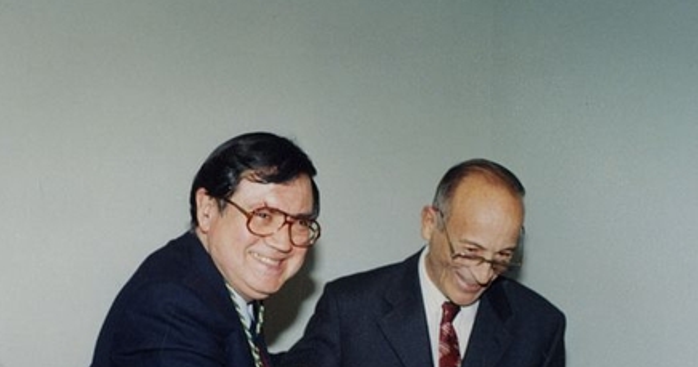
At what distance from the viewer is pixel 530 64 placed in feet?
9.78

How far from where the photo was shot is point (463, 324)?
216cm

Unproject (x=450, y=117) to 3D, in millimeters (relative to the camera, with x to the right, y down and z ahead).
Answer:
(371, -240, 3095)

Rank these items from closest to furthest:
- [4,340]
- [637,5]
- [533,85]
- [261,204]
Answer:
[261,204] → [4,340] → [637,5] → [533,85]

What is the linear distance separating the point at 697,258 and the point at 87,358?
1.67 meters

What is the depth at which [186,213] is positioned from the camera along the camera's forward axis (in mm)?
2392

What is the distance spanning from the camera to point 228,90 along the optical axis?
8.10 feet

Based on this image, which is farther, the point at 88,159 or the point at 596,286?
the point at 596,286

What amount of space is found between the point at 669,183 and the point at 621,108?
28 centimetres

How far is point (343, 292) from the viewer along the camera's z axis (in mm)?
2148

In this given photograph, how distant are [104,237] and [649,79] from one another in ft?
5.25

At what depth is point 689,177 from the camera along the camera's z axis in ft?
7.76

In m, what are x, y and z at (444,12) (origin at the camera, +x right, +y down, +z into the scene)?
(0.35, -0.62, 3.08)

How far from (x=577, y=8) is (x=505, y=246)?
1111 millimetres

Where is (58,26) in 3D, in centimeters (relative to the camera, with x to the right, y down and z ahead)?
(-74, -40, 211)

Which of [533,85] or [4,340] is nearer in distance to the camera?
[4,340]

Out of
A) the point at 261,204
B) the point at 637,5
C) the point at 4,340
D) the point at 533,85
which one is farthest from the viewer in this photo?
the point at 533,85

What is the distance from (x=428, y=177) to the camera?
10.00 feet

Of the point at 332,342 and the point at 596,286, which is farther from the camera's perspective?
the point at 596,286

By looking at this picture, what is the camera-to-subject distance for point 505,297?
2185mm

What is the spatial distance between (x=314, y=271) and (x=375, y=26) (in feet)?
2.82

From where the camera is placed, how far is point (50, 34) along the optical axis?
209 cm

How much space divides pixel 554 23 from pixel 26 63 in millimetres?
1719
